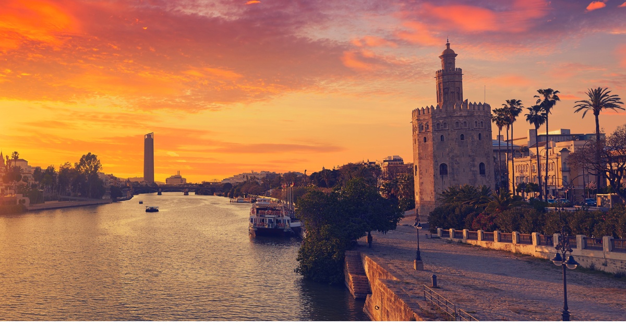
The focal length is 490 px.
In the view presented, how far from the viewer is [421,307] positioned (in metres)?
25.0

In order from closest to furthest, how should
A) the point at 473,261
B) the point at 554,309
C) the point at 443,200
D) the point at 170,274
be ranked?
the point at 554,309 → the point at 473,261 → the point at 170,274 → the point at 443,200

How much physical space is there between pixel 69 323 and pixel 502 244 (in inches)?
1525

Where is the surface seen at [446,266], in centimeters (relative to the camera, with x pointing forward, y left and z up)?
(3947, -1071, -827)

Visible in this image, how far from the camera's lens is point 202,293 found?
42562 millimetres

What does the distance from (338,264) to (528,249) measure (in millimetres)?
17153

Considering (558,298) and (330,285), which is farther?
(330,285)

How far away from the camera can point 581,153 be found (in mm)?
68062

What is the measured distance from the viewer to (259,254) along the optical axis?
219 ft

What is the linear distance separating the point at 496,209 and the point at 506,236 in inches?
248

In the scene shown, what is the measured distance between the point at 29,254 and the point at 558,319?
210ft

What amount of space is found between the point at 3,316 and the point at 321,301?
23369 mm

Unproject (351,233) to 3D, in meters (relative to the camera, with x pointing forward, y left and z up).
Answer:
(48.41, -3.76, -6.96)

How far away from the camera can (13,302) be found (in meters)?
39.7

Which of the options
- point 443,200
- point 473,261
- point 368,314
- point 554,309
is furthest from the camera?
point 443,200

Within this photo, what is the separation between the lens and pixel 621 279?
33344 millimetres

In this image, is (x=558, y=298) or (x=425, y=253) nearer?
(x=558, y=298)

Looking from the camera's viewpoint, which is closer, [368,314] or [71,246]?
[368,314]

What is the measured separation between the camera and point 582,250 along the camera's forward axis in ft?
124

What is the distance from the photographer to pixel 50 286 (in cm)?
4531

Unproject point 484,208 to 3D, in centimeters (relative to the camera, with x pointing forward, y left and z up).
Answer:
(5981, -2079, -557)

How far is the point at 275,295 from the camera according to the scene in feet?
137

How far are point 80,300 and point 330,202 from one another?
2497 centimetres
